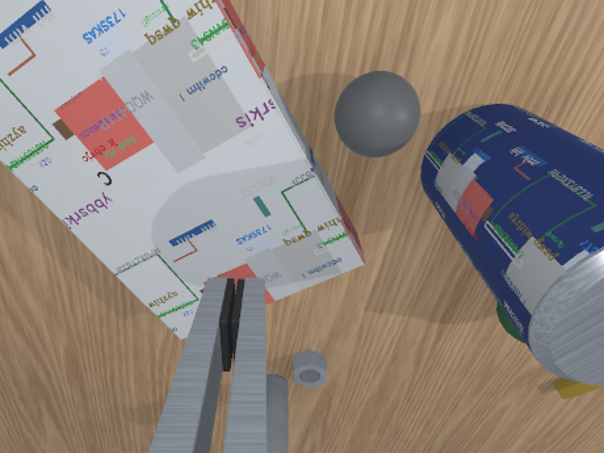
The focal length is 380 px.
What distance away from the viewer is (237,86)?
162 millimetres

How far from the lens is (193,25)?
0.149m

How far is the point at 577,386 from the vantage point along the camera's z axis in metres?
0.318

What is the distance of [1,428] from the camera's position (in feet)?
1.154

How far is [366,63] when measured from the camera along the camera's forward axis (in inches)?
7.48

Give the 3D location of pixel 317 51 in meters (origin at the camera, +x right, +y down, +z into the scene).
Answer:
(0.007, -0.086, 0.186)

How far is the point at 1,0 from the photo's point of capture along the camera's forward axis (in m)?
0.141

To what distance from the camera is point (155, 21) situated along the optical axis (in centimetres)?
14.7

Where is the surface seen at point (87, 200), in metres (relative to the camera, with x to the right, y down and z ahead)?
(-0.111, -0.014, 0.189)

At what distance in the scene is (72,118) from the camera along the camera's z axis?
0.546 feet

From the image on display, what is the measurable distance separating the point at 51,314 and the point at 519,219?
30.3 centimetres

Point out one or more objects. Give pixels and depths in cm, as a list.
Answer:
- ball (377,113): 16.5 cm
- nut (306,363): 29.3 cm
- can (571,244): 11.5 cm
- plug (573,388): 31.9 cm
- cylinder (277,430): 27.8 cm
- book (147,117): 16.8 cm
